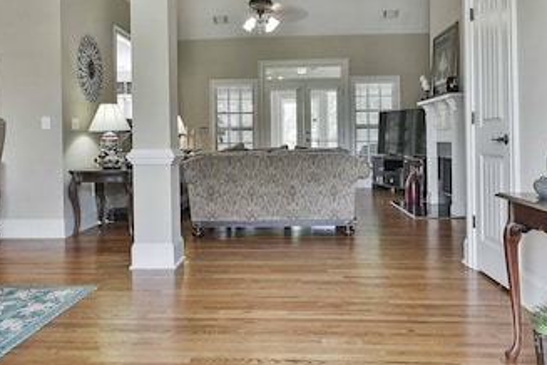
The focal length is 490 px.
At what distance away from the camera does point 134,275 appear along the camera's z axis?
3.43 meters

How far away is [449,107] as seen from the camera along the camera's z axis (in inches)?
218

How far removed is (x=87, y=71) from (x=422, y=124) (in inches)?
178

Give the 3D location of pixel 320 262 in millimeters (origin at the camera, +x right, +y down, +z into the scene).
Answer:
(343, 577, 3738)

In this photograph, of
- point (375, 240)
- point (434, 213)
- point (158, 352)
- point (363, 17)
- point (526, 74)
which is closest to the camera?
point (158, 352)

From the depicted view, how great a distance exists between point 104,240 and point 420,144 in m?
4.44

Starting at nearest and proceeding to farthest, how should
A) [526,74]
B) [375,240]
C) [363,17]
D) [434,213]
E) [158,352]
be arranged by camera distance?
[158,352] < [526,74] < [375,240] < [434,213] < [363,17]

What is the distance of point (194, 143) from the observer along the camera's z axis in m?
8.28

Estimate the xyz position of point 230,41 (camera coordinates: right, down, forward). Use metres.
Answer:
(-0.78, -2.51, 8.42)

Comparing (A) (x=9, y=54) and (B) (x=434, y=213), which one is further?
(B) (x=434, y=213)

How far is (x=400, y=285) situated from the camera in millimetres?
3153

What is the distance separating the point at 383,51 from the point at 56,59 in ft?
18.4

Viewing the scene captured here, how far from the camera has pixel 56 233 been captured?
470 cm

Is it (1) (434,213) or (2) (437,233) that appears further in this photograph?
(1) (434,213)

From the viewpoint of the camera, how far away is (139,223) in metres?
3.60

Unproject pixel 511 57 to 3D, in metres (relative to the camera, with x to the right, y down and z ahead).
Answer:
(1.34, -0.71, 2.76)

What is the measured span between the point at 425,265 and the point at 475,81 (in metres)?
1.34

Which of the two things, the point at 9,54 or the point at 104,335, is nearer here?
the point at 104,335

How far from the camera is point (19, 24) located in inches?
177

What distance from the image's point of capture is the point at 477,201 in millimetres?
3418

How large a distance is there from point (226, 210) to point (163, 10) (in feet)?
6.50

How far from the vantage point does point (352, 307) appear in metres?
2.77

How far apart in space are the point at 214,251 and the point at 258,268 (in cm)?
65
